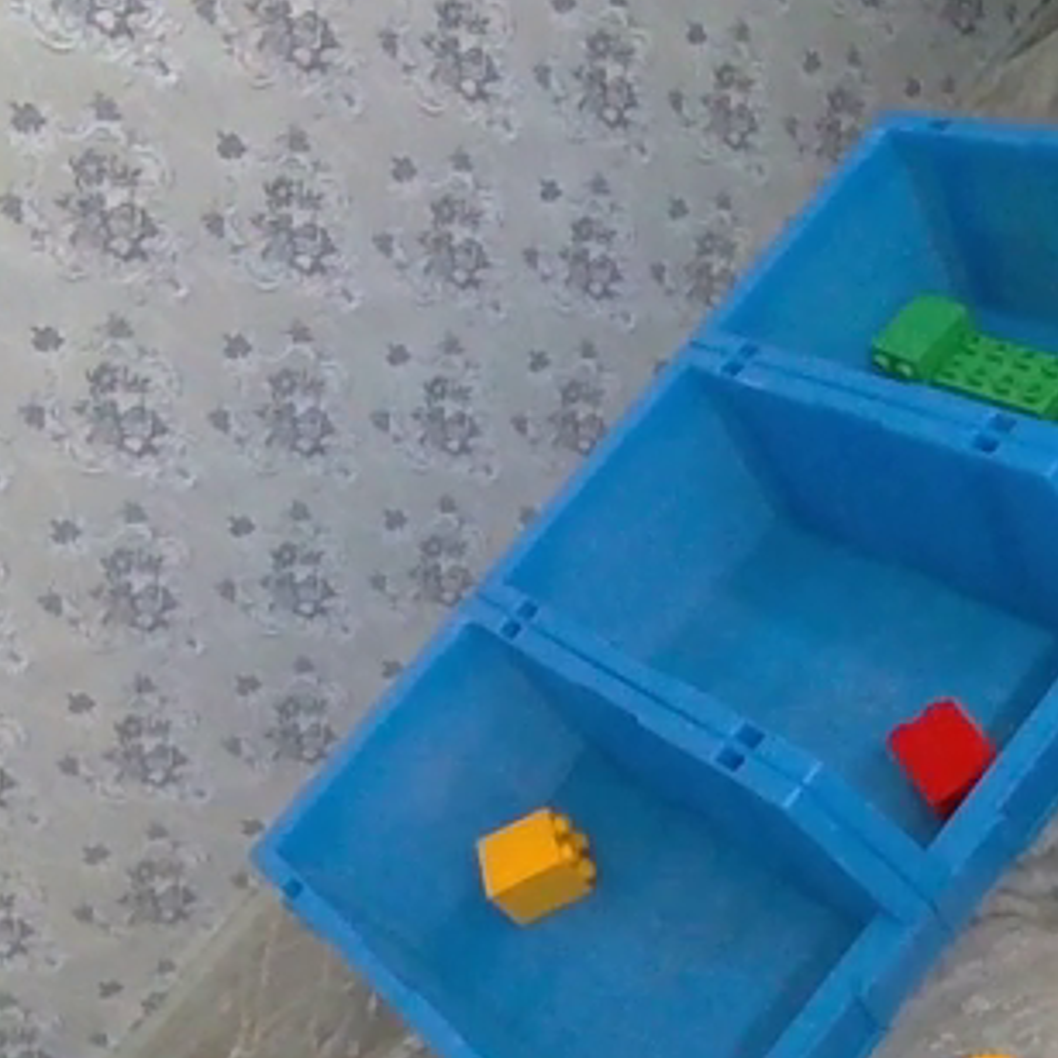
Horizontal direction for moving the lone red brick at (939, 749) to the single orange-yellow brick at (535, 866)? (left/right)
left
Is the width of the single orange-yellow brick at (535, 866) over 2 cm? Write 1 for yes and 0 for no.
1
